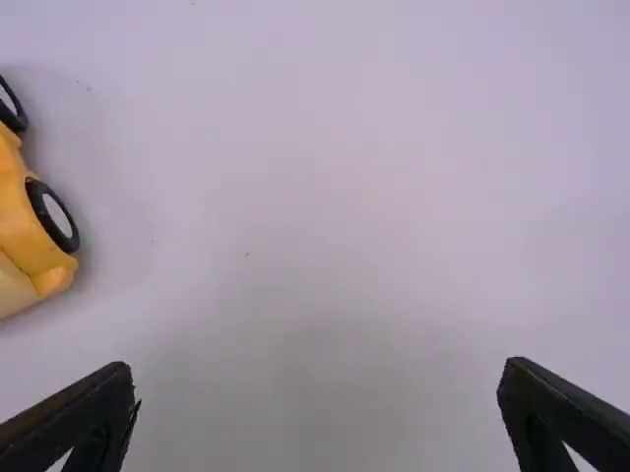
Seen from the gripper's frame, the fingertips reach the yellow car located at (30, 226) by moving 0.09 m to the left, 0.03 m up and 0.03 m forward.
